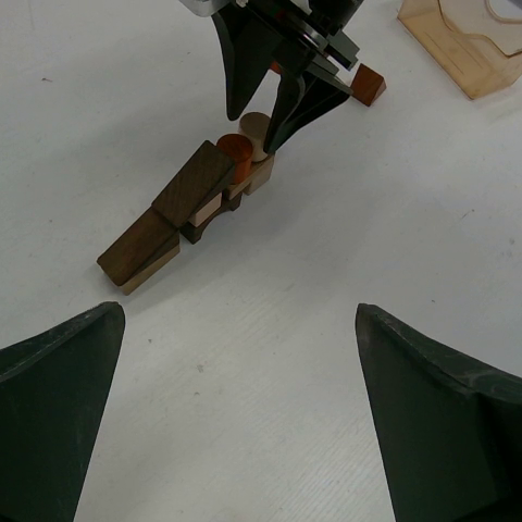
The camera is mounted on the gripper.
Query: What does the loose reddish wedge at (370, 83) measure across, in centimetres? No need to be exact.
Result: I'd say 3 centimetres.
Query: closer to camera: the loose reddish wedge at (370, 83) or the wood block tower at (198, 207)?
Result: The wood block tower is nearer.
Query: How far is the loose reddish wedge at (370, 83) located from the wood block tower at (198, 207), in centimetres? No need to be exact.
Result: Approximately 26 centimetres.
